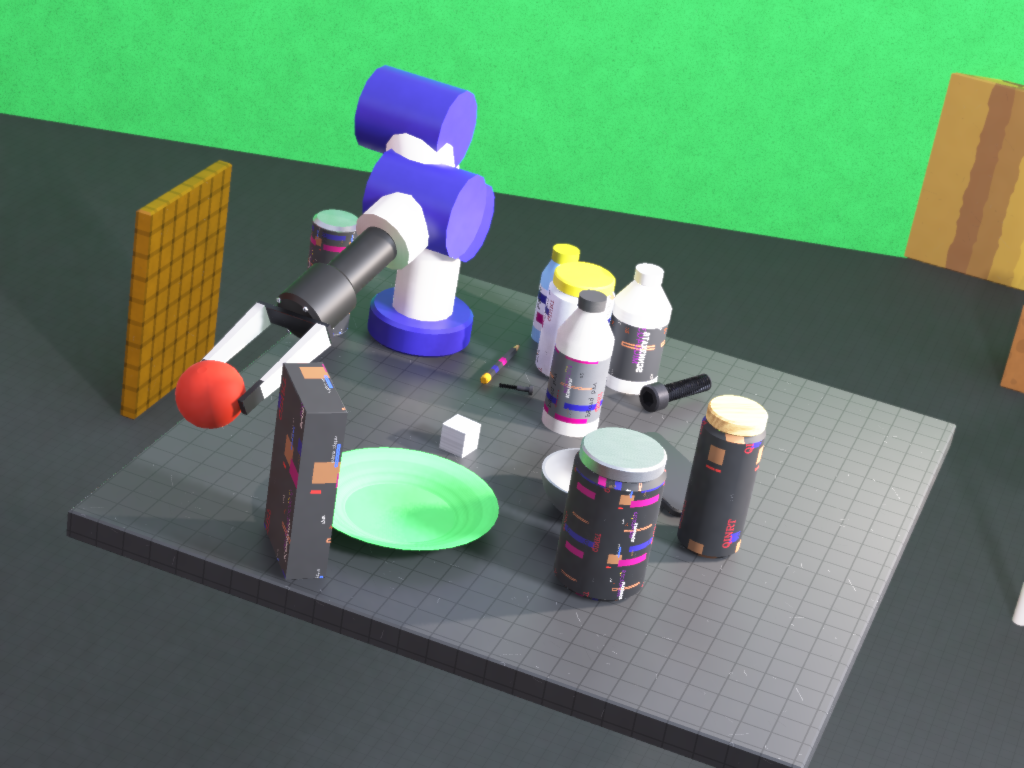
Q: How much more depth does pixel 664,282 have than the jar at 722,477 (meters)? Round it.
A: 2.9 m
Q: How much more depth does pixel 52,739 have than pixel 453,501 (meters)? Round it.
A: 1.1 m
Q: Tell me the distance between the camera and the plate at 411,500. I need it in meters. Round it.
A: 2.1 m
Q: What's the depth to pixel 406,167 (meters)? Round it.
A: 2.1 m
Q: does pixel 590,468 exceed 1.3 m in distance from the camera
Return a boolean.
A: true
